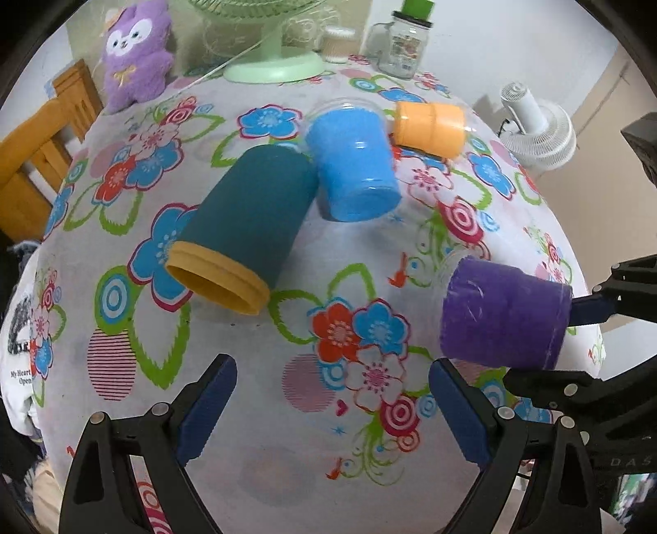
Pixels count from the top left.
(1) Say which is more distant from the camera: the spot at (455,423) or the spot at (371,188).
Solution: The spot at (371,188)
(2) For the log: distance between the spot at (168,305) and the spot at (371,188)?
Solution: 0.161 m
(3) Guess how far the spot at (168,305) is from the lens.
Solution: 0.154 m
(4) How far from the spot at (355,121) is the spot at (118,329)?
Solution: 0.234 m
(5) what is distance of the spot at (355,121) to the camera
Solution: 0.151 m
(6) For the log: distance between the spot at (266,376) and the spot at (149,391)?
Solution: 0.088 m
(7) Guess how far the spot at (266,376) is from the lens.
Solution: 0.148 m
